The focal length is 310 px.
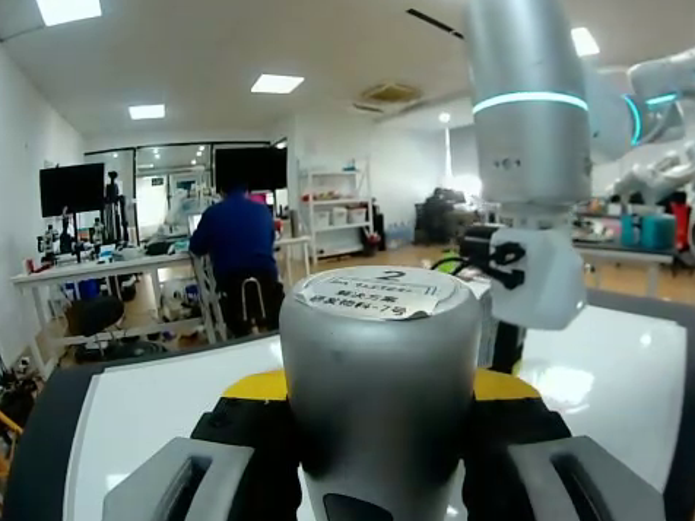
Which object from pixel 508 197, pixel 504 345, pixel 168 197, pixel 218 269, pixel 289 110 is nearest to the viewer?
pixel 508 197

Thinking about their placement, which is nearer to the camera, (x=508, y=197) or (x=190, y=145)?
(x=508, y=197)

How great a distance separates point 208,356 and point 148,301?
11.667 feet

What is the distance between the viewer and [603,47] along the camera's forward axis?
69.77 inches

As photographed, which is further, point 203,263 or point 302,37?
point 302,37

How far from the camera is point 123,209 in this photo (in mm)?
3483

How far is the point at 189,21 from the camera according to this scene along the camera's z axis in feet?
5.94

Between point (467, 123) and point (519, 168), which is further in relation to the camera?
point (467, 123)

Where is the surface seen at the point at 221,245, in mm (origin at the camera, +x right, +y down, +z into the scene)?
(-718, -72, 1651)

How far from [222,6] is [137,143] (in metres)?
4.14

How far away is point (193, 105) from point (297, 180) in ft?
7.16

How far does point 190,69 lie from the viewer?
273.4 cm

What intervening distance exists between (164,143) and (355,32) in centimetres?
439.1

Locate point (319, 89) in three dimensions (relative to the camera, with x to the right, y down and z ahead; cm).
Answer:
(-46.4, -239.0, 388.8)

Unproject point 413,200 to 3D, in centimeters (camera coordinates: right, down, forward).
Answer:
(126.4, -114.6, 575.5)

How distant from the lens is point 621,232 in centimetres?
110.8

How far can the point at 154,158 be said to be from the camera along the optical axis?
4.86 metres

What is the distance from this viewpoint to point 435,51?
2.70 m

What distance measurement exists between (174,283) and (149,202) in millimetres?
2891

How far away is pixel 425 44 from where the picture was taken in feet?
8.37

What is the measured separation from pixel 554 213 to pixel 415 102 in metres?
5.09

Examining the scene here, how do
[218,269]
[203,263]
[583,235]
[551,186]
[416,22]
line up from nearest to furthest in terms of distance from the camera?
[551,186]
[583,235]
[218,269]
[203,263]
[416,22]

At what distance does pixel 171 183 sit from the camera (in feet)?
16.70
